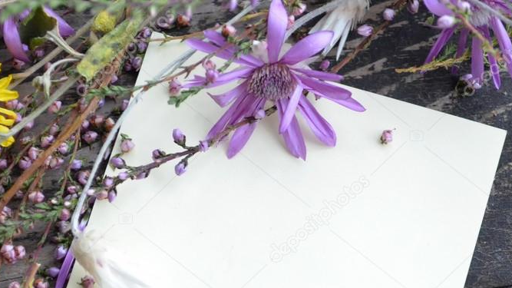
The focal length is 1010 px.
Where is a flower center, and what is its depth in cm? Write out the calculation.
Location: (272, 82)
Endpoints: (248, 84), (295, 81)
Size in pixels = √((295 - 248)² + (84 - 81)²) = 47 px
Actual size ≈ 1.1 cm
Depth = focal length · actual size / size in pixels = 1010 · 1.1 / 47 = 23.6 cm
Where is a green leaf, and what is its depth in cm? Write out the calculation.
Location: (110, 45)
Endpoints: (81, 74), (144, 11)
Size in pixels = √((144 - 81)² + (74 - 11)²) = 89 px
Actual size ≈ 2.0 cm
Depth = focal length · actual size / size in pixels = 1010 · 2.0 / 89 = 22.7 cm
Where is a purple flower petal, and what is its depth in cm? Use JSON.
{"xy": [505, 48], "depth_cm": 24.3}
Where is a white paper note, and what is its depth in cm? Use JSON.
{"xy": [287, 279], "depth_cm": 25.5}
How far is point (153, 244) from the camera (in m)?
0.26
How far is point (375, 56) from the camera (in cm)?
26.6
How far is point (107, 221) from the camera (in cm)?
25.6
